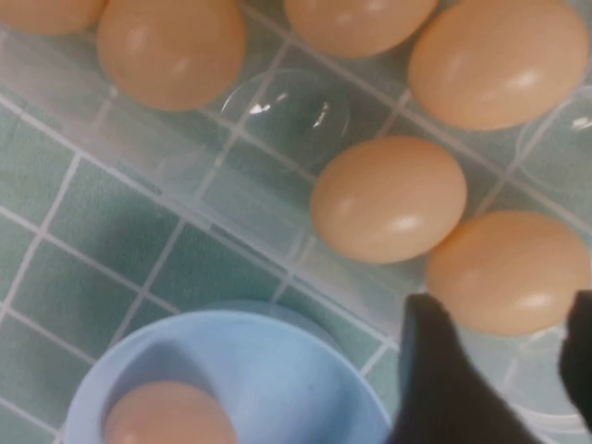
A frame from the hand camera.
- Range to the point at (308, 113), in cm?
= 21.1
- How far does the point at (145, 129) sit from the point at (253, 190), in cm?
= 4.8
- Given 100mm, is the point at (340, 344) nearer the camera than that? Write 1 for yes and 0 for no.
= 0
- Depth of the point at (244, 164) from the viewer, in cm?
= 21.8
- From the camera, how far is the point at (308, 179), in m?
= 0.216
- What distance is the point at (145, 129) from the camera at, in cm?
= 21.9
